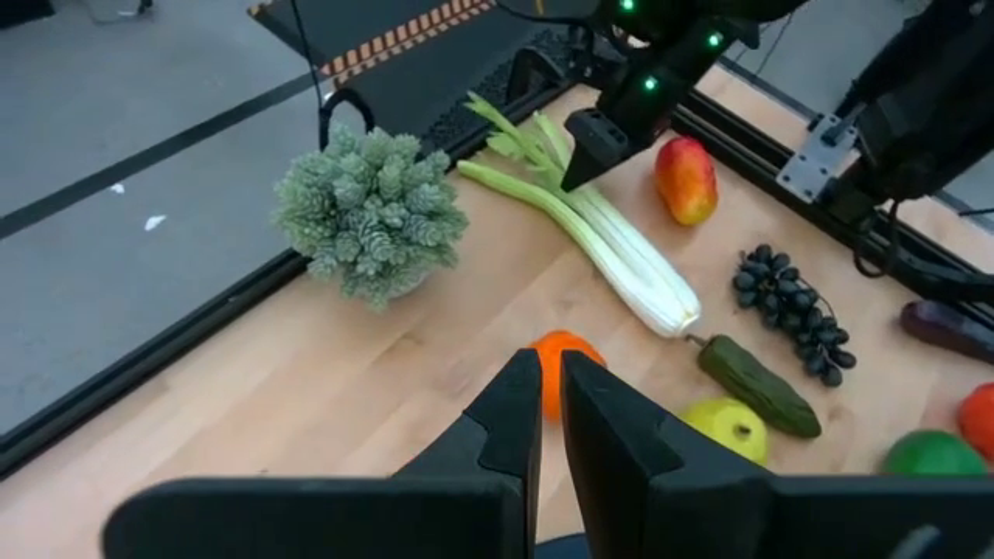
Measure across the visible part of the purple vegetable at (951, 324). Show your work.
Real size ≈ 4.0 cm
Opposite edges: (944, 347), (956, 311)
Size in the image = √((956 - 944)² + (347 - 311)²) = 38 px
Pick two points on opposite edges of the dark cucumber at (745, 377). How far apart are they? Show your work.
Real size ≈ 12.9 cm
Opposite edges: (704, 344), (818, 435)
Size in the image = √((818 - 704)² + (435 - 344)²) = 146 px
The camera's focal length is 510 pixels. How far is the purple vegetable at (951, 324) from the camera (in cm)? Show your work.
Depth = focal length × real size / size in the image = 510 × 4.0 / 38 = 53.7 cm
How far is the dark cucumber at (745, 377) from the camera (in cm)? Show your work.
Depth = focal length × real size / size in the image = 510 × 12.9 / 146 = 45.1 cm
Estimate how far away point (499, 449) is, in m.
0.063
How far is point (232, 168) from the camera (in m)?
1.583
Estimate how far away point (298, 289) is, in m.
0.469
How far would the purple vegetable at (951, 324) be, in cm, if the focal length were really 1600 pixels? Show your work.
Depth = focal length × real size / size in the image = 1600 × 4.0 / 38 = 168.4 cm
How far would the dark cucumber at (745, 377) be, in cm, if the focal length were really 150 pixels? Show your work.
Depth = focal length × real size / size in the image = 150 × 12.9 / 146 = 13.3 cm
